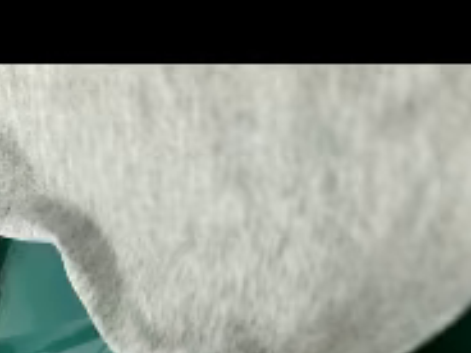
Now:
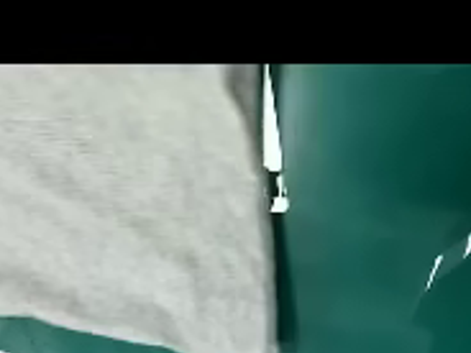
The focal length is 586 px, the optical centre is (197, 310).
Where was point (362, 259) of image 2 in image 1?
out of view
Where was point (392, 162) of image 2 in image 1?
out of view
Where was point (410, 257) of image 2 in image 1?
out of view
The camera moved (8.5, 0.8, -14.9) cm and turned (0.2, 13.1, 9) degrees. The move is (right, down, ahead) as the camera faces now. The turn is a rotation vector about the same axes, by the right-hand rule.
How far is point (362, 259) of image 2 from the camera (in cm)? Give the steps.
In image 1: out of view, so can't triangulate
Depth ≈ 22.2 cm
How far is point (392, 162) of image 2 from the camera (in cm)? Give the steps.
In image 1: out of view, so can't triangulate
Depth ≈ 20.2 cm
